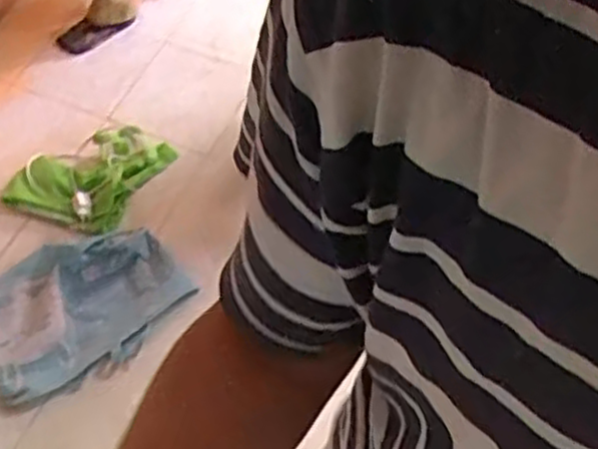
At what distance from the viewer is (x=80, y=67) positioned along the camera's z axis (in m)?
2.136

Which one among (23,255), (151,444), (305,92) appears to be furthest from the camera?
(23,255)

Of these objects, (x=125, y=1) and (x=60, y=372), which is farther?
(x=125, y=1)

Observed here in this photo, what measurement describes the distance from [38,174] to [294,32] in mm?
1827

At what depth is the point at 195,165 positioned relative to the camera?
6.531ft

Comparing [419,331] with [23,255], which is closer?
[419,331]

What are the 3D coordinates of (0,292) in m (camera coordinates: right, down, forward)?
(-0.669, 0.152, 1.742)

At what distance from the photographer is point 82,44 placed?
7.307 ft

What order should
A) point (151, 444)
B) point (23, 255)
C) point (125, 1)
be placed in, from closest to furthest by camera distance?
point (151, 444) < point (23, 255) < point (125, 1)

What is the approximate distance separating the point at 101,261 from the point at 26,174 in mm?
369

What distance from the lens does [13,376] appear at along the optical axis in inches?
63.84

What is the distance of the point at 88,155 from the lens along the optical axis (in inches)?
76.82

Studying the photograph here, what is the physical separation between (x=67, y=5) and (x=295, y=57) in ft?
8.783

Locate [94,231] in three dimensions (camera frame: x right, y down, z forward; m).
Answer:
(-0.488, 0.016, 1.848)

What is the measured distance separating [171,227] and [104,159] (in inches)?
10.11

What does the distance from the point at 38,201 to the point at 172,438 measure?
5.271 ft

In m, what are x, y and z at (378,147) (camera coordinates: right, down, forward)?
(0.026, -0.026, 0.254)

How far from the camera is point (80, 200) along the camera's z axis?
6.160ft

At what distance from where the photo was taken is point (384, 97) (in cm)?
24.6

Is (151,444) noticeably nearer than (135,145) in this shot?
Yes

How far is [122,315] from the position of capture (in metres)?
1.710

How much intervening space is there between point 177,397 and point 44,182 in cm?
166.3

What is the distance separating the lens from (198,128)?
2.036 metres
